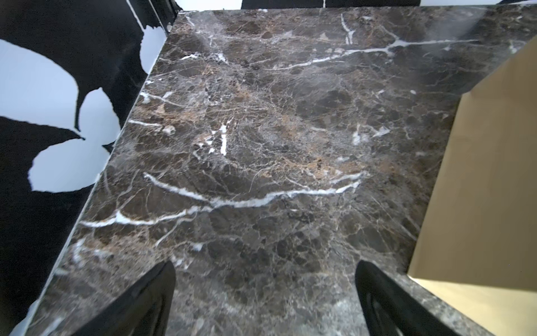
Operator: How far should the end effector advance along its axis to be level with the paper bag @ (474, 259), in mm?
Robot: 10 mm
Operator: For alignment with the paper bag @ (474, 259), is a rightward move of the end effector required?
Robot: Yes
